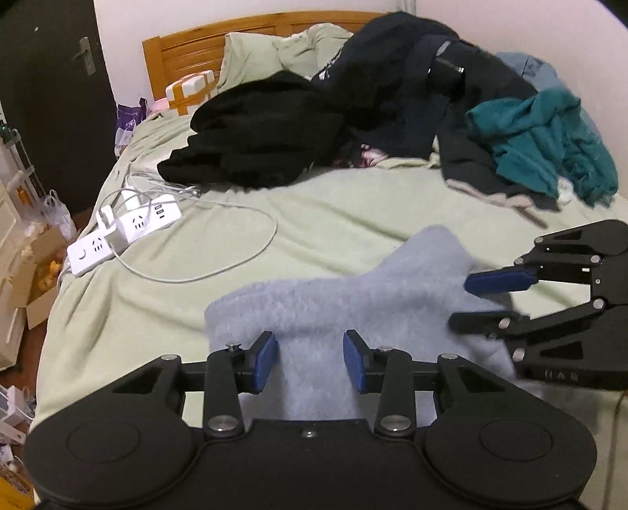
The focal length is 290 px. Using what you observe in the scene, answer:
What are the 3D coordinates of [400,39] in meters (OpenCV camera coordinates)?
(0.209, -0.534, 0.490)

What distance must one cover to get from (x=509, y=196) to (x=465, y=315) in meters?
0.412

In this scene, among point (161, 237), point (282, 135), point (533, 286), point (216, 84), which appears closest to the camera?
point (533, 286)

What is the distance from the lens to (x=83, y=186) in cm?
139.8

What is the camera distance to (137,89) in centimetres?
115.4

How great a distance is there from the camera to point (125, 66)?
1040 mm

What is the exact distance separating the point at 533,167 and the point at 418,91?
0.296m

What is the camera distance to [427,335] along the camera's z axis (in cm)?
18.3

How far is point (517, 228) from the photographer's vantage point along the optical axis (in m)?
0.392

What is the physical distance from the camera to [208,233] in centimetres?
42.2

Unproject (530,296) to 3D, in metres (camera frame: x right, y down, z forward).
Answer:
(0.278, 0.030, 0.293)

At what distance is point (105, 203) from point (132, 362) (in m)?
0.462

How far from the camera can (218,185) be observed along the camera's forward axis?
1.732 ft

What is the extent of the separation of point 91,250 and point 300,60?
3.941ft

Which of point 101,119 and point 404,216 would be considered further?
point 101,119

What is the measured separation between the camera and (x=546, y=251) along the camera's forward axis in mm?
162

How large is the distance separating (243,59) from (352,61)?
0.856 m

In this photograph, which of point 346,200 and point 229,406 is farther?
point 346,200

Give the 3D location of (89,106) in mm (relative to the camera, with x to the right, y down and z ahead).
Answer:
(-1254, -943, 1107)

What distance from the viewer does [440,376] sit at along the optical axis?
0.280ft

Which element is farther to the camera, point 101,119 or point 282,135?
point 101,119

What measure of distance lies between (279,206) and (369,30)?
568 mm

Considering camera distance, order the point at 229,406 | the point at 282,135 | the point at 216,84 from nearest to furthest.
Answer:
1. the point at 229,406
2. the point at 282,135
3. the point at 216,84
